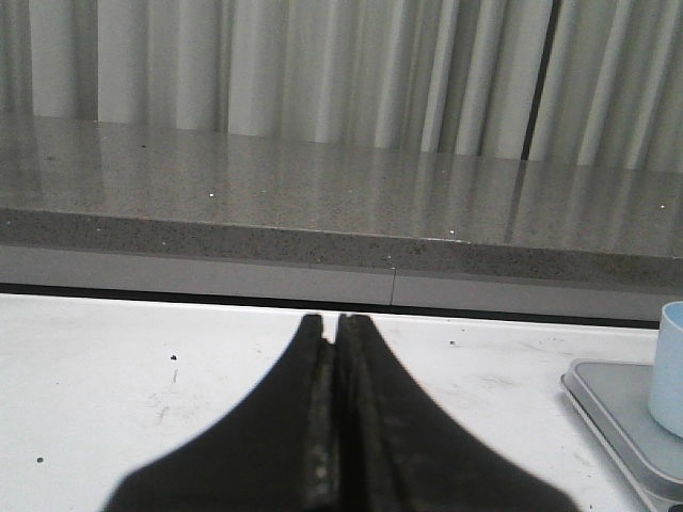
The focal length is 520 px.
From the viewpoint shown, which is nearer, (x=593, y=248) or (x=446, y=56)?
(x=593, y=248)

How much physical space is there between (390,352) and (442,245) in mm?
497

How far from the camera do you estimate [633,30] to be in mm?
1154

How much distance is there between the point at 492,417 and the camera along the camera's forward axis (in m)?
0.442

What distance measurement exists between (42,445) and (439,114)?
1.002 meters

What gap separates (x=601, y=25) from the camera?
3.767 ft

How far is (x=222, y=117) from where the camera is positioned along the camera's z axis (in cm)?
119.0

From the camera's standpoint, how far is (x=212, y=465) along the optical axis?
60 millimetres

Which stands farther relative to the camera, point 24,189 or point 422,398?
point 24,189

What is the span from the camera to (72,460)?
0.354 metres

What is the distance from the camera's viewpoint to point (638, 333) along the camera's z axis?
2.037 feet

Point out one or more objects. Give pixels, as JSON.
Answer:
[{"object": "cup", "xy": [670, 363]}]

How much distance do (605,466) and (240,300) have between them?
1.265 ft

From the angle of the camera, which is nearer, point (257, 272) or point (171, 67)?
point (257, 272)

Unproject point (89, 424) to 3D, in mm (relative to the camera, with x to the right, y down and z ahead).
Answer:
(-186, 141, 388)

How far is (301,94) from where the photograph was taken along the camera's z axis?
1.163 m

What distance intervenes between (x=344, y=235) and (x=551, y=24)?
0.857 meters

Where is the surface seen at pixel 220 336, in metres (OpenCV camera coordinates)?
(-0.122, 0.105, 0.526)
